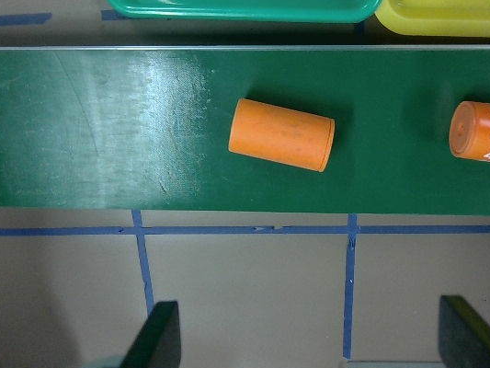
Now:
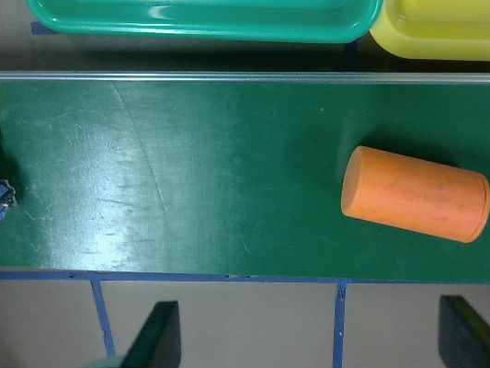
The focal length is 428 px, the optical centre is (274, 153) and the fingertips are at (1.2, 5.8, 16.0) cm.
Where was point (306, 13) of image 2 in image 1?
[324, 0]
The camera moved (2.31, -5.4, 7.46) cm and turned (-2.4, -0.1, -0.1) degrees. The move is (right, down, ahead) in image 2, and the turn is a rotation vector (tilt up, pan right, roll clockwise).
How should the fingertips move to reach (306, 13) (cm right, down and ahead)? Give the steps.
Match in image 1: (324, 0)
Lens distortion: small
Corrected for the turn = (324, 0) rotated by (2.4, 0.1, 0.1) degrees = (326, -20)
Shift in y = -20 - 13 = -33 px
Pixels from centre = -20 - 153 = -173 px
Depth = (focal length · move down - pixels from centre · move ahead) / shift = (428 · (-5.4) - (-173) · 7.46) / (-33) = (-2311.2 - (-1290.58)) / (-33) = -1020.62 / (-33) = 30.9 cm
Right of the camera = (x - centre x) · depth / focal length = (306 - 274) · 30.9 / 428 = 2.3 cm
Down from the camera = (y - centre y) · depth / focal length = (13 - 153) · 30.9 / 428 = -10.1 cm
Offset = (right, down, depth) - fingertips = (2.3, -10.1, 30.9) - (1.2, 5.8, 16.0) = (1.1, -15.9, 14.9) cm
Between the fingers? no
